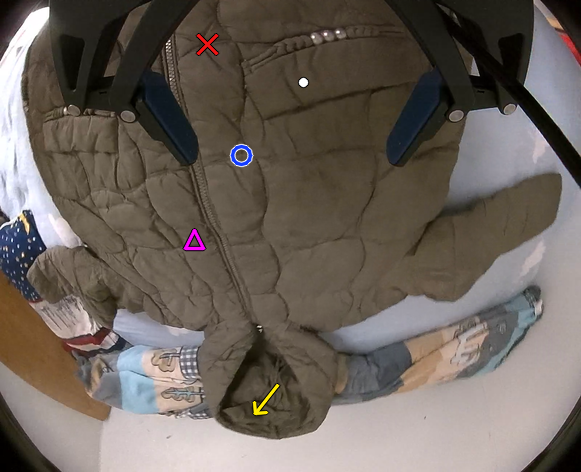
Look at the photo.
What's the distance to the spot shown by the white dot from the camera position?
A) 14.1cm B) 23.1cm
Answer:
A
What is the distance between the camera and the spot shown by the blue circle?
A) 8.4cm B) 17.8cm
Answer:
B
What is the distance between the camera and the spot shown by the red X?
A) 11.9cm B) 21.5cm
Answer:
A
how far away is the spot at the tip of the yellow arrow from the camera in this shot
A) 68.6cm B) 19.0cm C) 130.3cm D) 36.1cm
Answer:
D
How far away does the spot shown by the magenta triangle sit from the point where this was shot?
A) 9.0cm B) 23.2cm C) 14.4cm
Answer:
B
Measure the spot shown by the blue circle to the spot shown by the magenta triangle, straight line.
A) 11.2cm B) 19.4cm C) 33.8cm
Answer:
A
